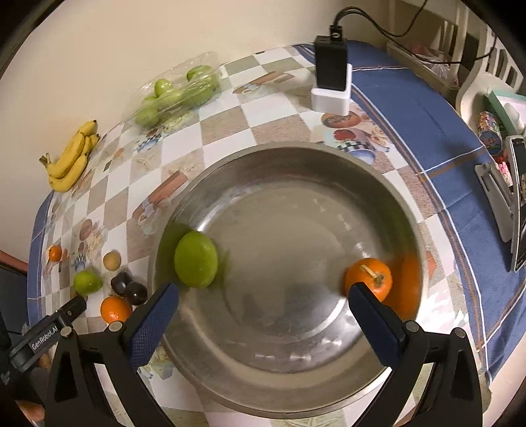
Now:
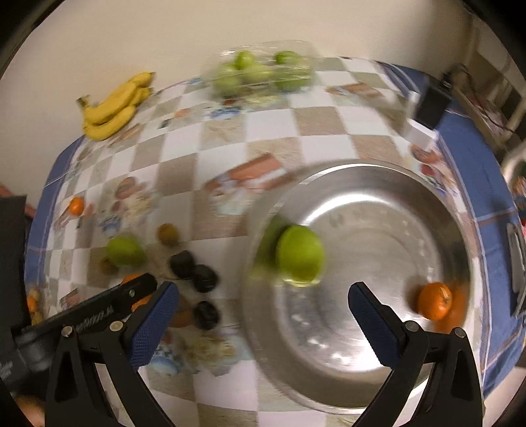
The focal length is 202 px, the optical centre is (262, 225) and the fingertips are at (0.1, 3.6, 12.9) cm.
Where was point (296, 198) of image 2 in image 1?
[187, 205]
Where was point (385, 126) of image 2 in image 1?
[293, 106]
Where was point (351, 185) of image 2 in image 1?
[246, 176]
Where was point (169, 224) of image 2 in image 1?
[111, 252]
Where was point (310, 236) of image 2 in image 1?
[196, 240]
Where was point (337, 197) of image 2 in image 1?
[233, 192]
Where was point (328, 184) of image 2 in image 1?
[218, 182]
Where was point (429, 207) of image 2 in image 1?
[342, 173]
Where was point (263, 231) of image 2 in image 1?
[159, 244]
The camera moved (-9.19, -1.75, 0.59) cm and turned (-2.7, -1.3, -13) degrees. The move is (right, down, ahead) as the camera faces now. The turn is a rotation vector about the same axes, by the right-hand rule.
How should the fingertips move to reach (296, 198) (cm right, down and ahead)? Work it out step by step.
Match in image 1: (187, 205)
Lens distortion: small
Corrected for the turn = (187, 205) rotated by (2.7, 1.3, 13) degrees = (199, 180)
Shift in x = 199 - 296 = -97 px
Pixels from centre = 199 - 262 = -63 px
Depth = (focal length · move right - pixels from centre · move ahead) / shift = (202 · (-9.19) - (-63) · 0.59) / (-97) = (-1856.38 - (-37.17)) / (-97) = -1819.21 / (-97) = 18.8 cm
Right of the camera ≈ 3.3 cm
Down from the camera ≈ -2.6 cm
Offset = (right, down, depth) - fingertips = (3.3, -2.6, 18.8) - (0.1, 3.6, 12.9) = (3.2, -6.2, 5.9) cm
Between the fingers? no
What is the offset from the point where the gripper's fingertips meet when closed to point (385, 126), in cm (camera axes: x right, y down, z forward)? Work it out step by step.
Match in image 1: (293, 106)
Lens distortion: too large to triangulate
Depth by eye ≈ 22.3 cm
Right of the camera ≈ 17.6 cm
Down from the camera ≈ -14.2 cm
Offset = (right, down, depth) - fingertips = (17.6, -14.2, 22.3) - (0.1, 3.6, 12.9) = (17.5, -17.8, 9.4) cm
Between the fingers? no
